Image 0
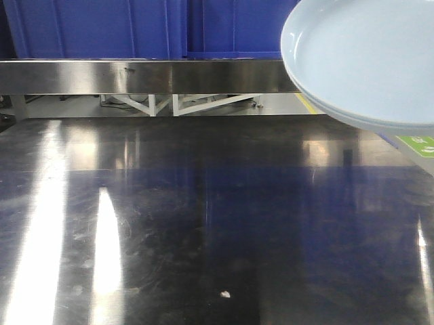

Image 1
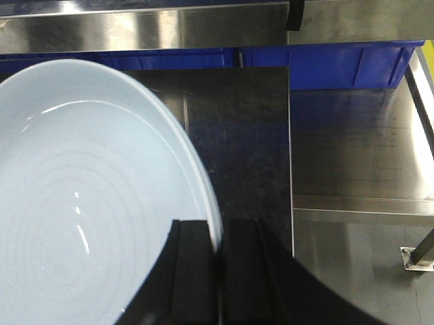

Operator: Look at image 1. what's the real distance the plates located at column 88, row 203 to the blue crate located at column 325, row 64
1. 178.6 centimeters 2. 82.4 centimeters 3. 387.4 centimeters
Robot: 2
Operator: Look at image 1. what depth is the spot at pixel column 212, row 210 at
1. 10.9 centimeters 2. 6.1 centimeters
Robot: 1
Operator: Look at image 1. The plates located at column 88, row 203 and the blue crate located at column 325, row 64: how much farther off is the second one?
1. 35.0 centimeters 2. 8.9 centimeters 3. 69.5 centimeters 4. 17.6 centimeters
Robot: 3
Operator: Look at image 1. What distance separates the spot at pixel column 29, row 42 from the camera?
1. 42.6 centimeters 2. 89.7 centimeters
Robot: 1
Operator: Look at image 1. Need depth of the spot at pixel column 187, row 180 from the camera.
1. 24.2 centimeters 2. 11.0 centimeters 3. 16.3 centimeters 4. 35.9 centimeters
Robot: 3
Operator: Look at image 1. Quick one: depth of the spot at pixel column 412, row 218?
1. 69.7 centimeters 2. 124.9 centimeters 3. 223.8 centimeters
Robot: 1
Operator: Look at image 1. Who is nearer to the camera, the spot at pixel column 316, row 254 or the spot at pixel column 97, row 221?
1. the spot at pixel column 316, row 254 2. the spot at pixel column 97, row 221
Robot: 2
